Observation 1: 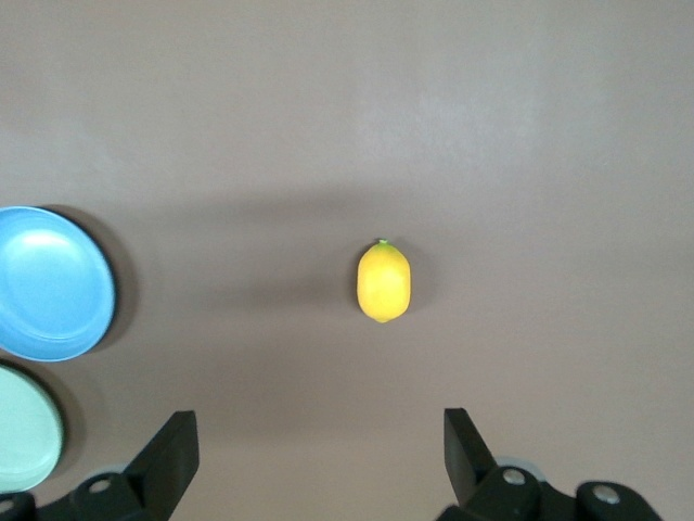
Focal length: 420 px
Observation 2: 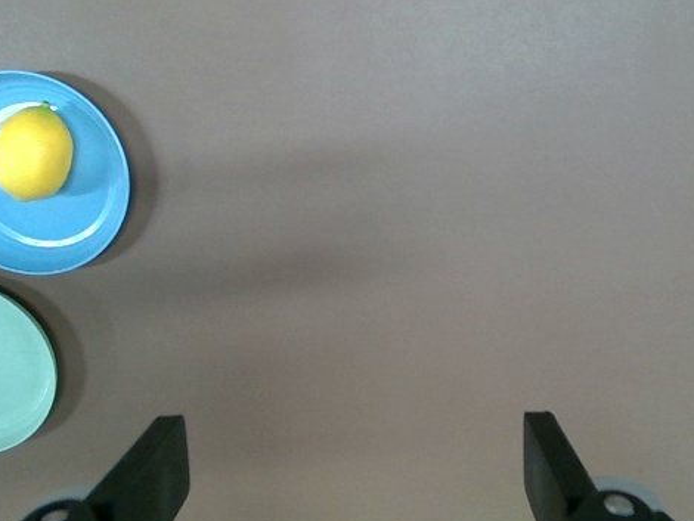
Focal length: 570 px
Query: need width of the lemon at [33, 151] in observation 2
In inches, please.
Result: 3.1 in wide.
